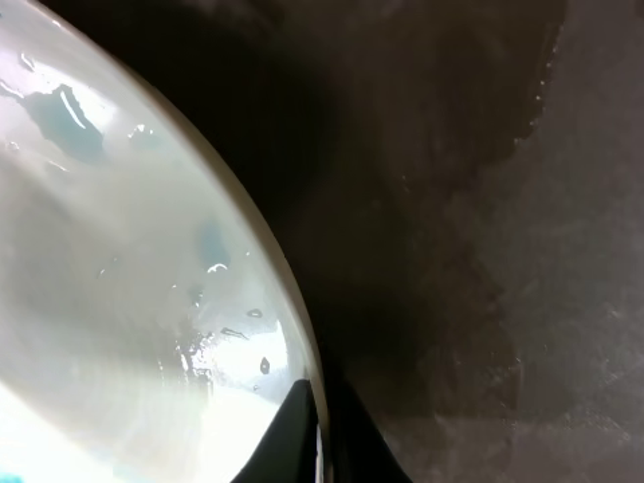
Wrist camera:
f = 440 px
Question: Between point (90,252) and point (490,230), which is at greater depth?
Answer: Point (90,252)

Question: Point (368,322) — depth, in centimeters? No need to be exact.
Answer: 9 centimeters

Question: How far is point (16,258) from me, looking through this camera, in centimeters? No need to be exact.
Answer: 11 centimeters

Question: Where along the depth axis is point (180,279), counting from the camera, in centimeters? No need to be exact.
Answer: 10 centimeters

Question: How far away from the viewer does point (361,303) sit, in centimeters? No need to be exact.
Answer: 9 centimeters

